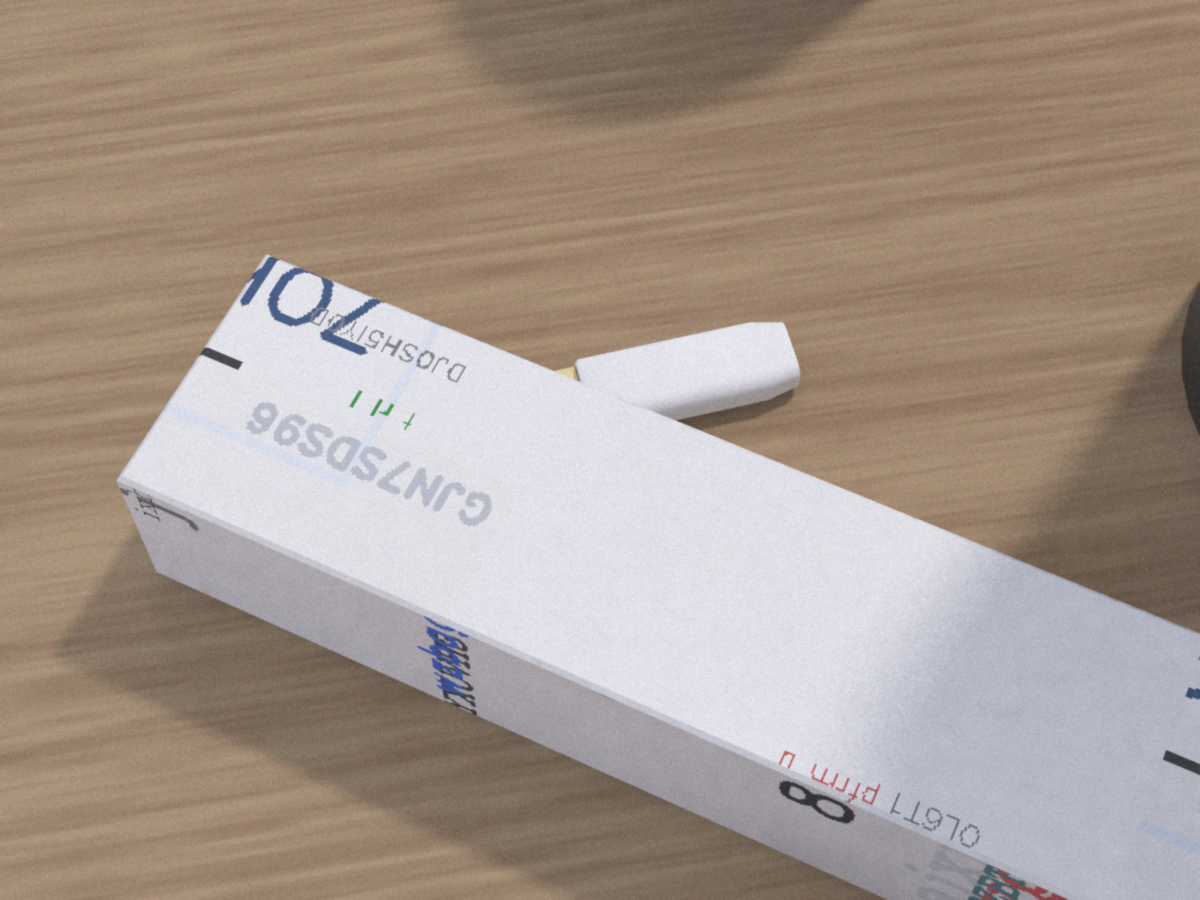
Between the plug near [697, 370] and the point at [304, 235], how far is it in cm? Just the number.
8.2
What's the depth to the plug near [697, 370] in cm? Just the number.
36.9
I'd like the distance from the camera to the point at [417, 825]. (Unit: cm) Just the number.
33.7
